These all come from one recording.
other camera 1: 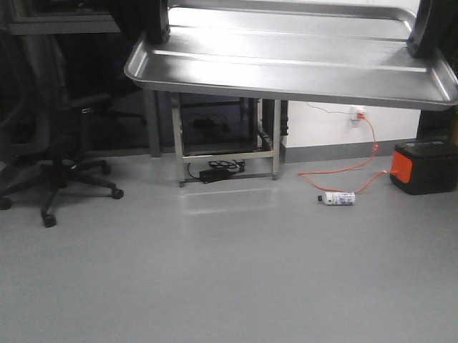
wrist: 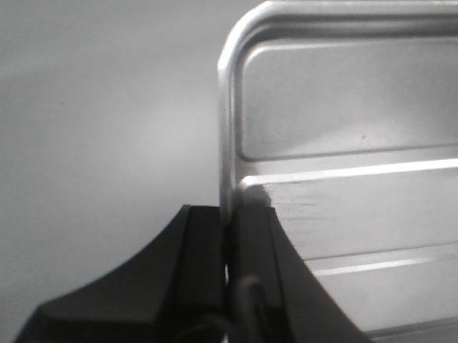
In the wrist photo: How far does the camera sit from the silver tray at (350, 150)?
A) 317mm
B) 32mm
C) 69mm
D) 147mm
D
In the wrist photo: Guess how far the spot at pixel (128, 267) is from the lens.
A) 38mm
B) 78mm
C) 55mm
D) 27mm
B
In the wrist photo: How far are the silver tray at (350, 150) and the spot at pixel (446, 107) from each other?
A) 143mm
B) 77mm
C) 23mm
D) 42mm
D
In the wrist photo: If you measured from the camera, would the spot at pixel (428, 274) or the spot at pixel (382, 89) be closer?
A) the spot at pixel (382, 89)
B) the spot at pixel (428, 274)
A
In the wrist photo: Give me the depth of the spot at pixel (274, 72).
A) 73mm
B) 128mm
B
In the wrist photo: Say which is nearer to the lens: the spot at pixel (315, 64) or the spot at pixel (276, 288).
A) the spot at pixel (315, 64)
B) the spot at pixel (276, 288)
B
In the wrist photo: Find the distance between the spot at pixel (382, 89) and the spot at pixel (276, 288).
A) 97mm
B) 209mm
A
